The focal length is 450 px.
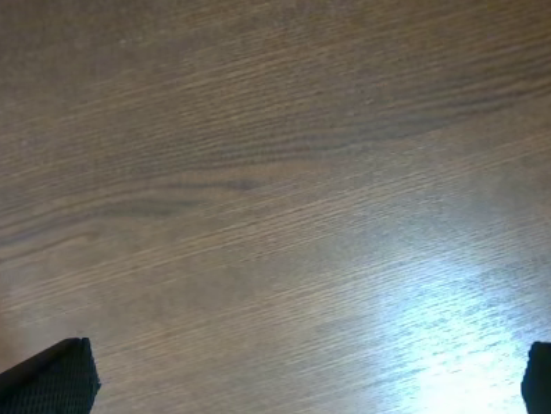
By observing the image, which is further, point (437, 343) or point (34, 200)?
point (437, 343)

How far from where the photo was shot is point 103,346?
28.4 cm

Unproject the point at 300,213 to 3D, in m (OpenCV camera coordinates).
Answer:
(0.016, 0.004, 0.273)

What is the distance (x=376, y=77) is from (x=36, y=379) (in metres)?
0.23

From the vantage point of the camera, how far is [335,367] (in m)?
0.29

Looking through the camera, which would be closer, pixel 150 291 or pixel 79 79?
pixel 79 79

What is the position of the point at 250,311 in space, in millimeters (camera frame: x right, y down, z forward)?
(-15, 65, 283)

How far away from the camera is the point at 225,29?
0.25 meters

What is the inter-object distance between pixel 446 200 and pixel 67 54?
0.775 ft

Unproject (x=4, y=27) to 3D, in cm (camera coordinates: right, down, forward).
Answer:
(-14.5, -9.7, 24.9)

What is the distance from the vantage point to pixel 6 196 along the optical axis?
0.870 ft

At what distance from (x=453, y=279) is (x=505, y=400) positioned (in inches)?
3.90

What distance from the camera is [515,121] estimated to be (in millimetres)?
268

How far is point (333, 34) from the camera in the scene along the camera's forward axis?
25.6 cm

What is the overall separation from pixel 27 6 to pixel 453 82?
0.24m

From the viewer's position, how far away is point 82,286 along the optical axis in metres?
0.28

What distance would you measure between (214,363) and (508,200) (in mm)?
213

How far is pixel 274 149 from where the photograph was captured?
0.872 ft

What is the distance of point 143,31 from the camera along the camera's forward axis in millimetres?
252

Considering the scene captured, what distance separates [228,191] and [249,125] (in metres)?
0.04
